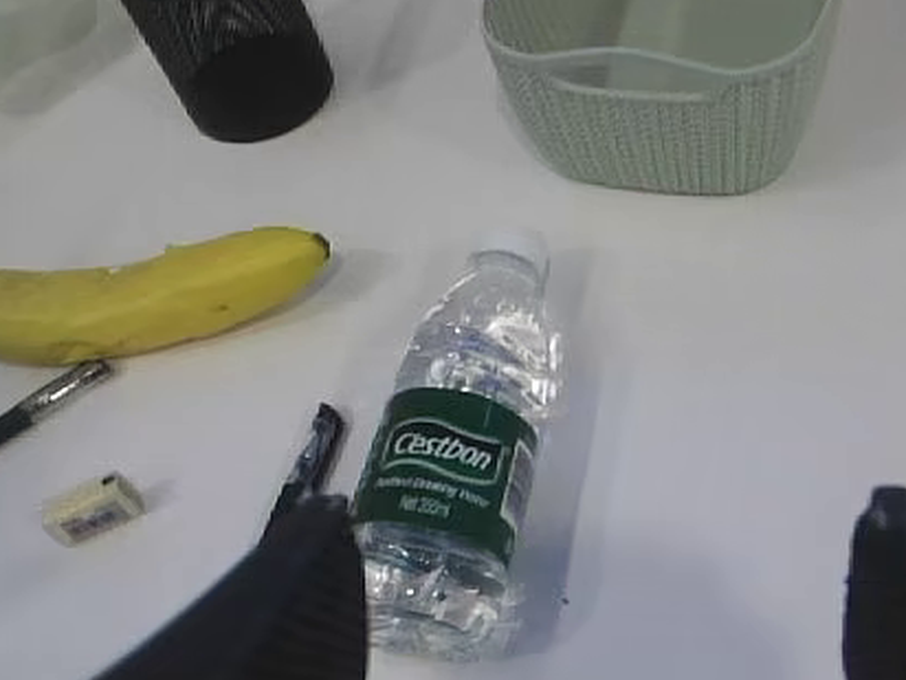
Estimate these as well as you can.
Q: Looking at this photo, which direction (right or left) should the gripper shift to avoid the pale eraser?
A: right
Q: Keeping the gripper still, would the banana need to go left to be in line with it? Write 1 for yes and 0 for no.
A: 0
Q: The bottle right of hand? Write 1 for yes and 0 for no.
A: 0
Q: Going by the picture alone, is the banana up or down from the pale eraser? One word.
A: up
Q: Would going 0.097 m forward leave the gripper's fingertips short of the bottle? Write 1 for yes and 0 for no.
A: 1
